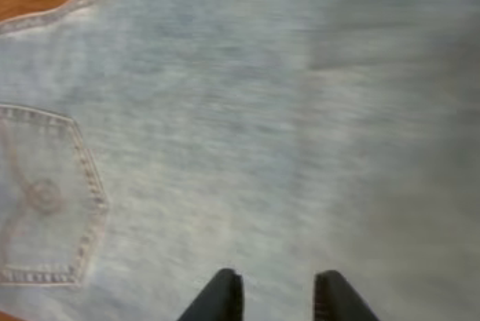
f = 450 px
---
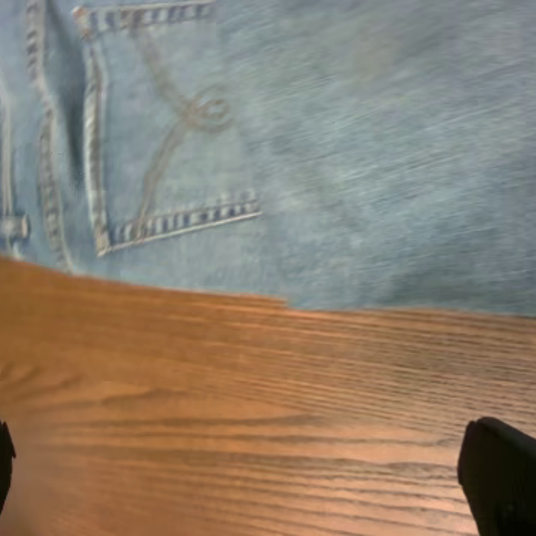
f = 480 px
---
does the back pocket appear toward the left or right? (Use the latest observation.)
left
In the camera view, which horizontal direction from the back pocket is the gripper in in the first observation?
right
